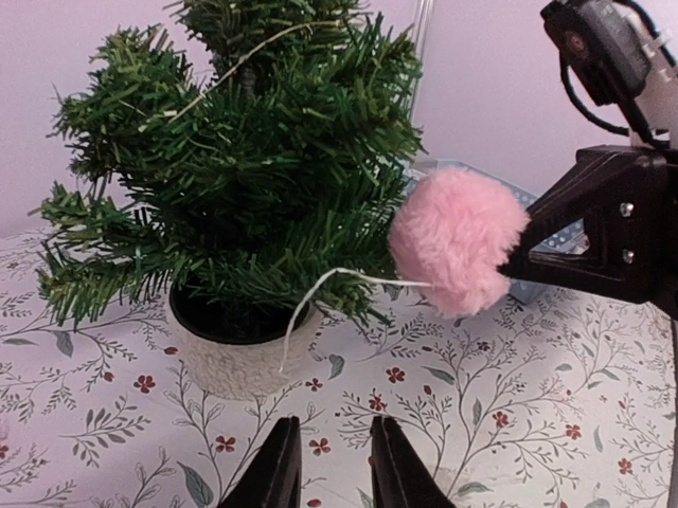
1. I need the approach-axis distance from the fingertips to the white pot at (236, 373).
It's 0.096 meters.
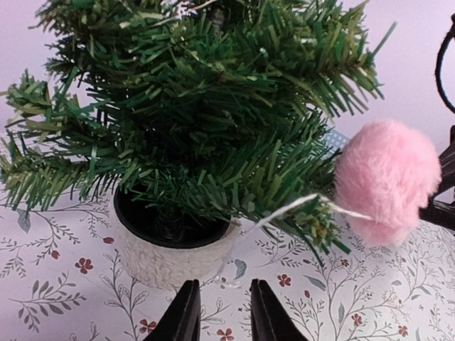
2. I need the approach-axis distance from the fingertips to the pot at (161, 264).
It's 0.055 meters.
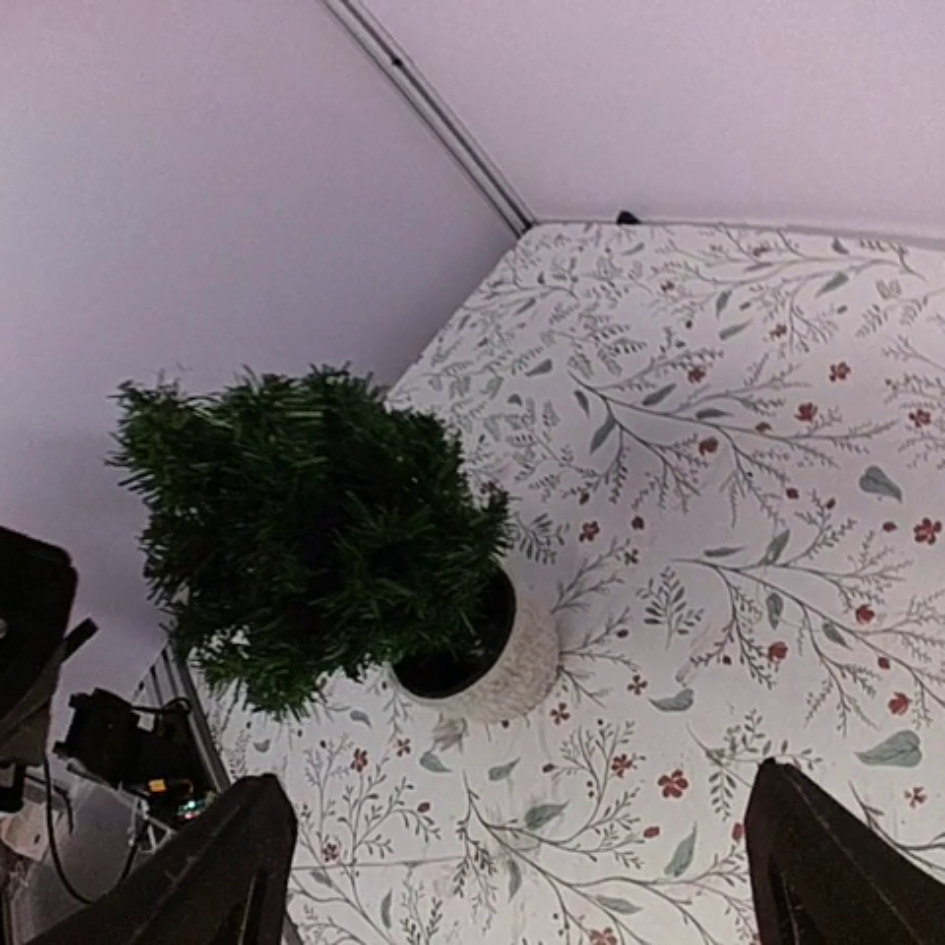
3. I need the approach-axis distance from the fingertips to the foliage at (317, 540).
It's 0.180 meters.
